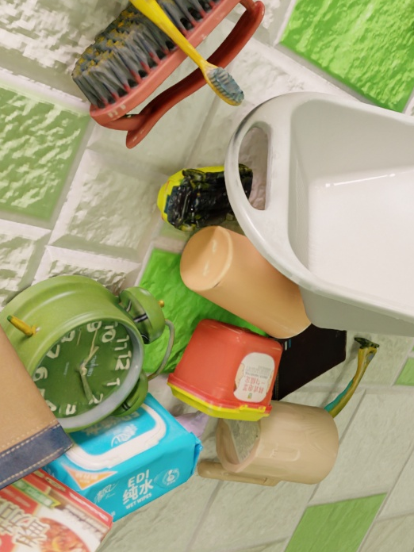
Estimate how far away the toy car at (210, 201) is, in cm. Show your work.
Edge pixels: (156, 202), (250, 193)
Real size ≈ 7.7 cm
Size in pixels = sqrt((250 - 156)^2 + (202 - 193)^2) = 94 px
Focal length ≈ 730 px
Depth = focal length * real size / size in pixels = 730 * 7.7 / 94 = 59.8 cm
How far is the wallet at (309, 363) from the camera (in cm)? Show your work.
Edge pixels: (272, 398), (346, 331)
Real size ≈ 11.1 cm
Size in pixels = sqrt((346 - 272)^2 + (398 - 331)^2) = 100 px
Depth = focal length * real size / size in pixels = 730 * 11.1 / 100 = 81.0 cm
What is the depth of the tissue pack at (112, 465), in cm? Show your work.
Edge pixels: (43, 469), (201, 443)
Real size ≈ 13.3 cm
Size in pixels = sqrt((201 - 43)^2 + (469 - 443)^2) = 160 px
Depth = focal length * real size / size in pixels = 730 * 13.3 / 160 = 60.7 cm
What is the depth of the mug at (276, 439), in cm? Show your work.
Edge pixels: (215, 436), (338, 451)
Real size ≈ 13.3 cm
Size in pixels = sqrt((338 - 215)^2 + (451 - 436)^2) = 124 px
Depth = focal length * real size / size in pixels = 730 * 13.3 / 124 = 78.3 cm
